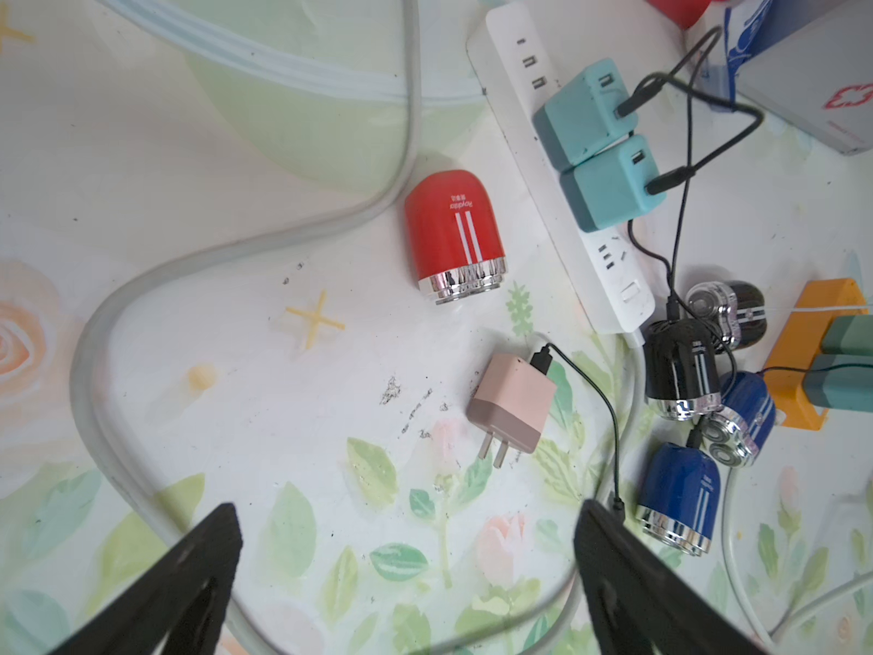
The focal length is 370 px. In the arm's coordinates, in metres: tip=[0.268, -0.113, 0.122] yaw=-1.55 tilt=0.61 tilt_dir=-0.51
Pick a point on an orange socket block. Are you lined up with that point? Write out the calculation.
Orange socket block: pixel (796, 349)
Spot straight below the gripper: (342, 422)
Offset right in the image ~ 0.430 m
Offset up in the image ~ 0.032 m
Image right, in the arm's axes = (cos(yaw), sin(yaw)) = (cos(-1.55), sin(-1.55)) = (0.021, -1.000)
Image up, in the arm's axes = (-sin(yaw), cos(yaw)) = (1.000, 0.021)
Move = offset right * image right + offset up * image up = 0.430 * (0.021, -1.000) + 0.032 * (1.000, 0.021) = (0.041, -0.429) m
New position = tip + move = (0.268, -0.113) + (0.041, -0.429) = (0.309, -0.542) m
Length of the move = sqrt(0.041**2 + (-0.429)**2) = 0.431 m
Lined up (within 0.02 m)? 0.431 >= 0.02, so no
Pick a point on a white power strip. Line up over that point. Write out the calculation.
White power strip: pixel (519, 78)
Spot straight below the gripper: (342, 422)
Offset right in the image ~ 0.113 m
Offset up in the image ~ 0.205 m
Image right, in the arm's axes = (cos(yaw), sin(yaw)) = (cos(-1.55), sin(-1.55)) = (0.021, -1.000)
Image up, in the arm's axes = (-sin(yaw), cos(yaw)) = (1.000, 0.021)
Move = offset right * image right + offset up * image up = 0.113 * (0.021, -1.000) + 0.205 * (1.000, 0.021) = (0.207, -0.109) m
New position = tip + move = (0.268, -0.113) + (0.207, -0.109) = (0.475, -0.222) m
Length of the move = sqrt(0.207**2 + (-0.109)**2) = 0.234 m
Lined up before moving (within 0.02 m)? 0.234 >= 0.02, so no
